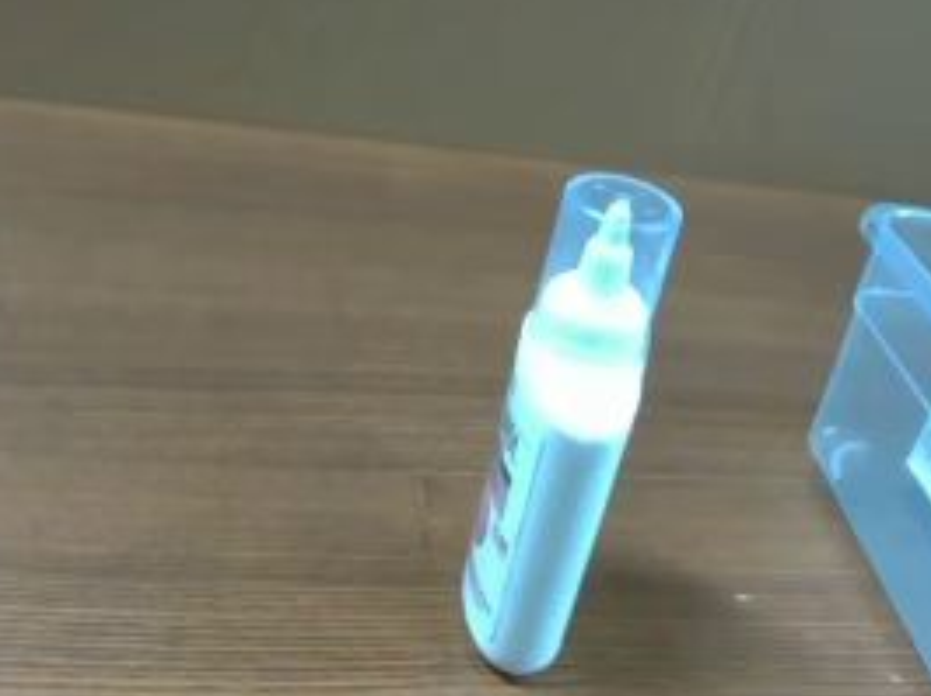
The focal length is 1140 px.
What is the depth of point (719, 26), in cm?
60.8
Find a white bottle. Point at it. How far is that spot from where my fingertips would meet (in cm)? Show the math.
Where the fingertips would meet: pixel (457, 673), depth ~ 9.5 cm
White bottle: pixel (586, 334), depth ~ 27.5 cm
Forward = object depth - fingertip depth = 27.5 - 9.5 = 18.0 cm
Right of the fingertips ~ 2.9 cm
Down from the fingertips ~ -1.9 cm
Straight-line distance = sqrt(forward**2 + right**2 + down**2) = sqrt(18.0**2 + 2.9**2 + (-1.9)**2) = 18.3 cm
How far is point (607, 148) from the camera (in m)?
0.638
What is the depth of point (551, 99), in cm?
61.7
